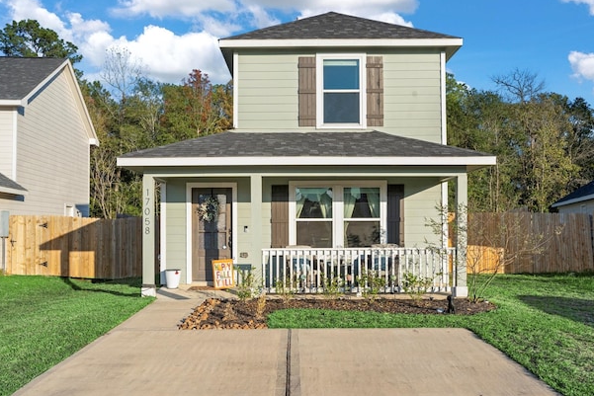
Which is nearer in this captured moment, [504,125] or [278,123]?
[278,123]

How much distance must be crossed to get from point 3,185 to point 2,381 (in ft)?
30.9

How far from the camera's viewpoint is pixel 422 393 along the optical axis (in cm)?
449

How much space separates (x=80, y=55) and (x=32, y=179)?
22.6 meters

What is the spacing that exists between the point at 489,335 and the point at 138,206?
75.5 ft

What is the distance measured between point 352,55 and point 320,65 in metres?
0.72

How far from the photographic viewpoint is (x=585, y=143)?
30.4 metres

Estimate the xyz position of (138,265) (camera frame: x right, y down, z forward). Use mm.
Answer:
(-4212, 1790, 13797)

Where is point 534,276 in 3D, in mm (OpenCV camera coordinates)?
(6239, 2054, 13694)

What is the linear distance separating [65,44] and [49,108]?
830 inches

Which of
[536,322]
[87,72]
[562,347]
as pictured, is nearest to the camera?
[562,347]

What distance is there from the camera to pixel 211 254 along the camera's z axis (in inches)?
434

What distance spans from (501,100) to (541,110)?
260 centimetres

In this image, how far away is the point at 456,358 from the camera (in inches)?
217

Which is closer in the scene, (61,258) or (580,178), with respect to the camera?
(61,258)

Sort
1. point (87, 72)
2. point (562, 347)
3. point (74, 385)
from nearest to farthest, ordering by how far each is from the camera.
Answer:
point (74, 385) → point (562, 347) → point (87, 72)

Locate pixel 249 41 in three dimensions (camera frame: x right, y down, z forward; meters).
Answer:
(-1.01, -3.34, 11.10)

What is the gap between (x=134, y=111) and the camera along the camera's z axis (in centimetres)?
2784

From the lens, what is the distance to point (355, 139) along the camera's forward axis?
34.0 feet

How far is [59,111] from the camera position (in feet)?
56.1

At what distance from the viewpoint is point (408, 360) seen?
17.8 feet

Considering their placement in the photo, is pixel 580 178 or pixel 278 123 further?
pixel 580 178

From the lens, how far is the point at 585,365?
205 inches
